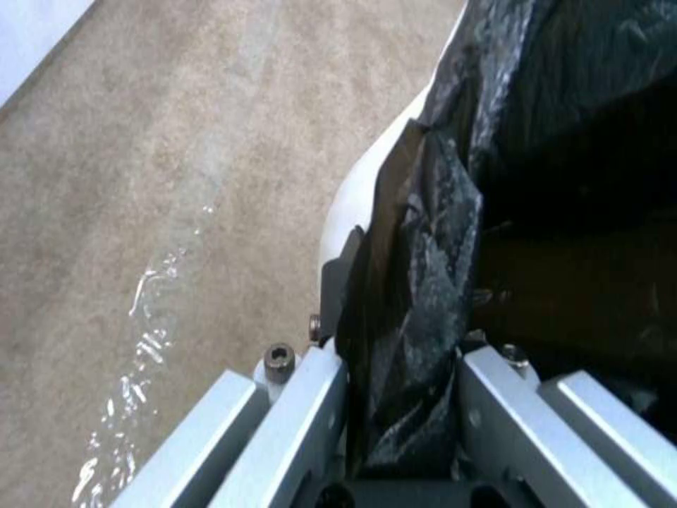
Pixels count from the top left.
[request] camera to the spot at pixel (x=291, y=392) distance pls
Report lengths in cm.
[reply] 8.9
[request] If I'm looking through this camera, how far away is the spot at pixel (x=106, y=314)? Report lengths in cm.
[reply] 35.8
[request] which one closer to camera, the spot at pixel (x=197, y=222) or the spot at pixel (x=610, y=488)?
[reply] spot at pixel (x=610, y=488)
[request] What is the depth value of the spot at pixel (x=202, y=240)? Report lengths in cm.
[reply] 43.2
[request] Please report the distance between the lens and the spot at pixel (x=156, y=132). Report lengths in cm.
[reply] 47.0
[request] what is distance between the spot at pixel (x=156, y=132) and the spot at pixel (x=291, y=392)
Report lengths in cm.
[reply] 47.5
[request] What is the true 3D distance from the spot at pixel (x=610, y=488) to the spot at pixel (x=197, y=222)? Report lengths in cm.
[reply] 44.6
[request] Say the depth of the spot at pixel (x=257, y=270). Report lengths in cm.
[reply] 44.4
